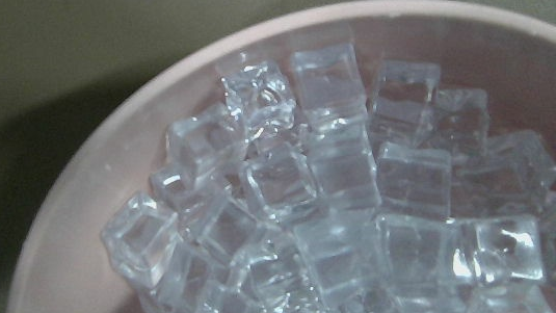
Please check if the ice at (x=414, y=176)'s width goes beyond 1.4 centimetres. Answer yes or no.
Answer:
Yes
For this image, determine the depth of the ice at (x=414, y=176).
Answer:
0.17 metres
